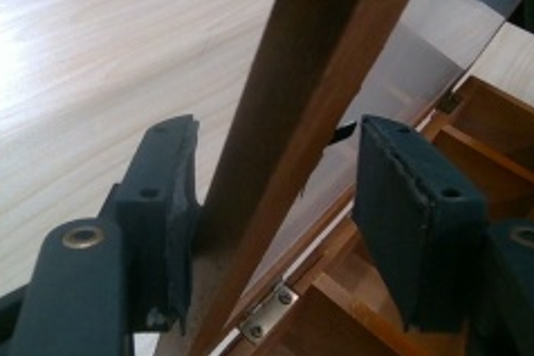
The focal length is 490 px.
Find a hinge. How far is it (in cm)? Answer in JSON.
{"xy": [270, 310], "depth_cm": 16.1}
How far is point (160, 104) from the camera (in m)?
0.31
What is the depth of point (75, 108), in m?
0.29
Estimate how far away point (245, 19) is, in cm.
40.6
